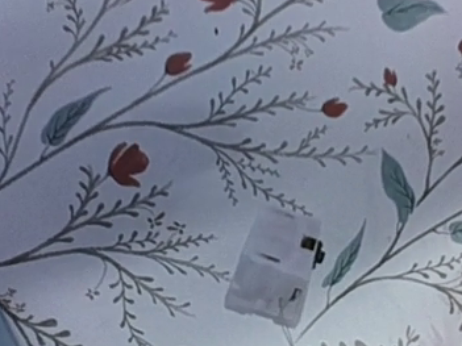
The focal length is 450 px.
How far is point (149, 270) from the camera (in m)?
0.152
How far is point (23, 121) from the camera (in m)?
0.148
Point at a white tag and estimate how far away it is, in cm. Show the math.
Location: (283, 249)
Opposite edges: (260, 315), (296, 216)
Span in the image = √((296 − 260)² + (315 − 216)²) = 105 px
Actual span ≈ 3.9 cm
Depth = focal length × actual span / span in the image = 450 × 3.9 / 105 = 16.7 cm
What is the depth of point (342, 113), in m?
0.173
